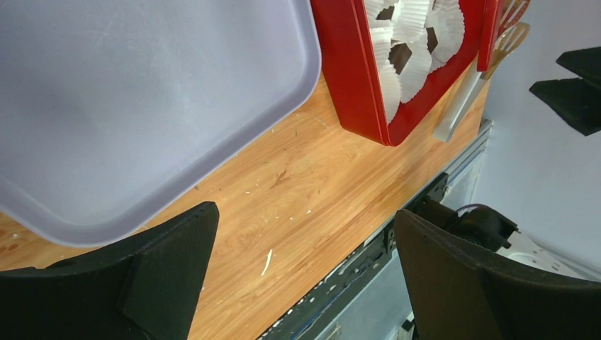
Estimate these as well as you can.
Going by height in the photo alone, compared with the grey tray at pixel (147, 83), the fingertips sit lower.
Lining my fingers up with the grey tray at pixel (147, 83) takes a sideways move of 9.5 centimetres left.
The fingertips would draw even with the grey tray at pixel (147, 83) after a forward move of 7.3 centimetres.
